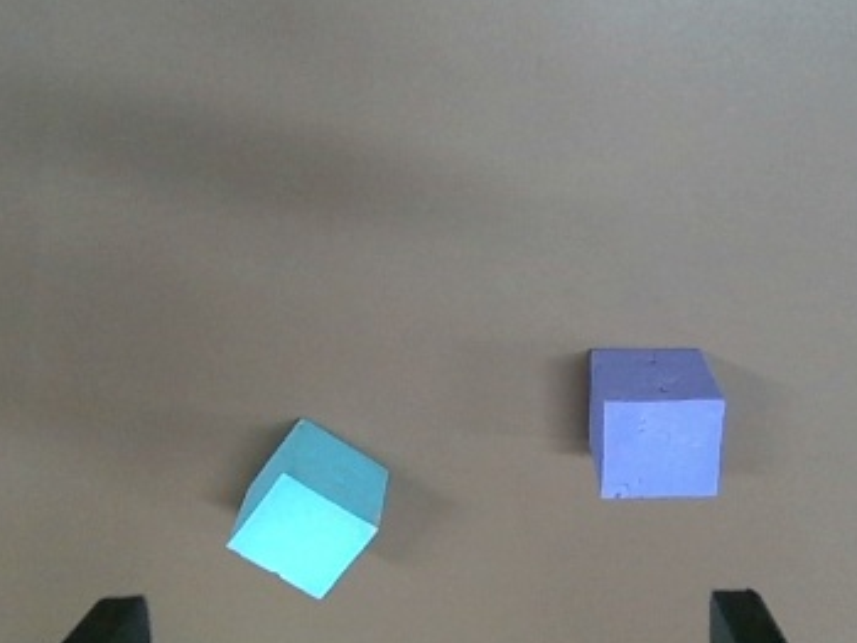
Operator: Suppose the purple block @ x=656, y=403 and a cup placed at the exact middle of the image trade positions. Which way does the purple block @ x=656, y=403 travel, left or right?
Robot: left
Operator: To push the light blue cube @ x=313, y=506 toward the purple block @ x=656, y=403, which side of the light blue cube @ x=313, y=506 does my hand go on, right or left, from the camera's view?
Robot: left
